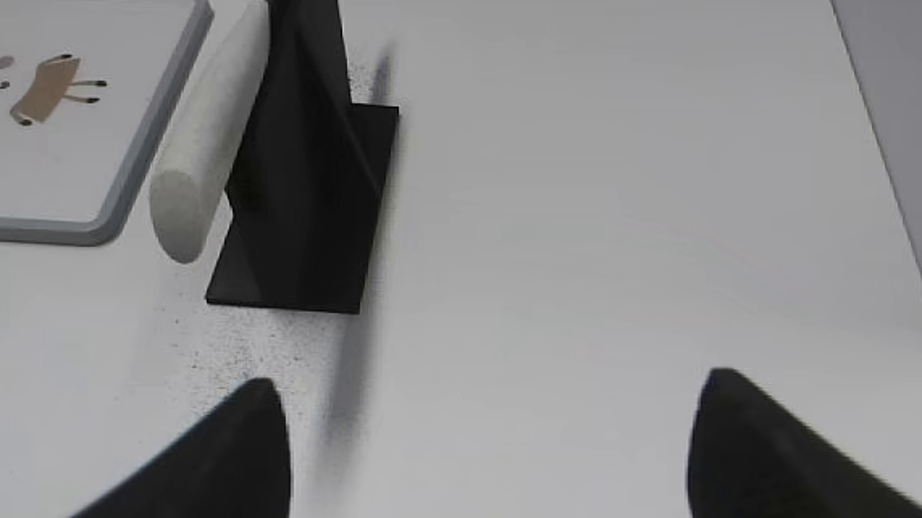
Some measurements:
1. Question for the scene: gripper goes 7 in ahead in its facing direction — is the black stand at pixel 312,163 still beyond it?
Yes
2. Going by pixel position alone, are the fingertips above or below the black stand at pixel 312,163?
Below
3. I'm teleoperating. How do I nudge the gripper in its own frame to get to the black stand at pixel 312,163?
Left by 87 mm, down by 43 mm, forward by 290 mm
